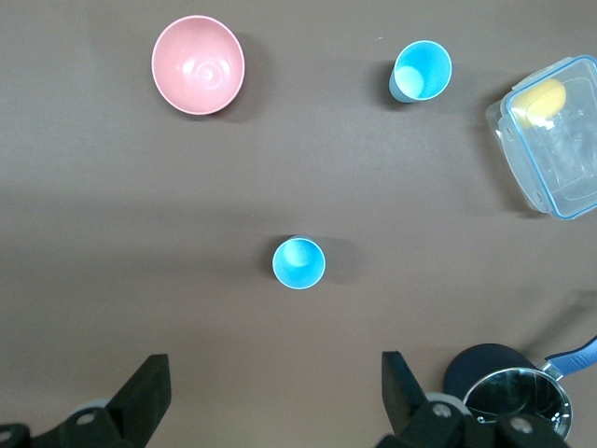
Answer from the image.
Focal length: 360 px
<question>What distance separates point (537, 229) from point (508, 269)? [centimeters] Tell me briefly.</question>
<answer>About 8.1 cm, straight-line.</answer>
<question>Guess how far point (29, 198) is from the lens. [centimeters] Tell me briefly.</question>
<answer>61.1 cm from the camera.</answer>
<question>Tell me the distance from the viewpoint to point (537, 229). [centimeters] Tell me briefly.</question>
<answer>About 59.6 cm.</answer>
<question>What's the camera depth reading for point (508, 269)? [centimeters] Tell me briefly.</question>
<answer>60.8 cm.</answer>
<question>Give the depth of point (21, 197) relative to the camera. [centimeters] Tell me briefly.</question>
<answer>61.1 cm or so.</answer>
